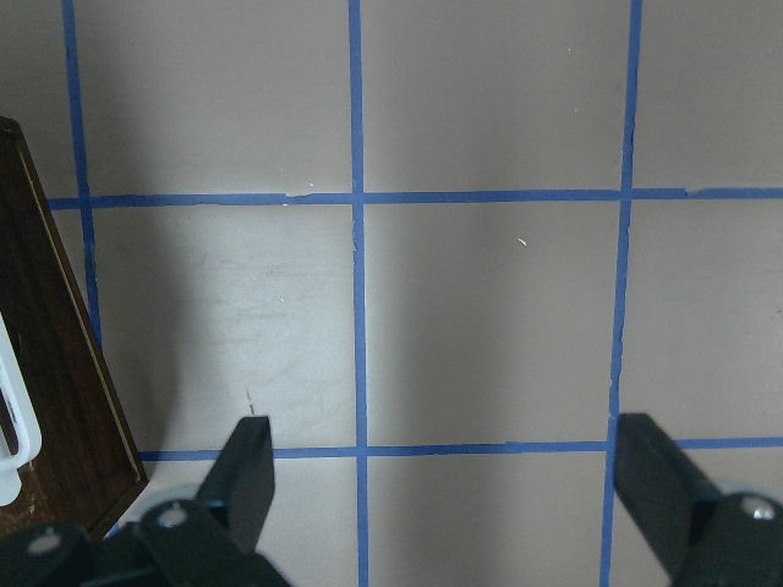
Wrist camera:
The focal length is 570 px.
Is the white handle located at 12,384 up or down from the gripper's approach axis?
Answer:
down
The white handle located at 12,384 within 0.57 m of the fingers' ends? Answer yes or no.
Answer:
yes
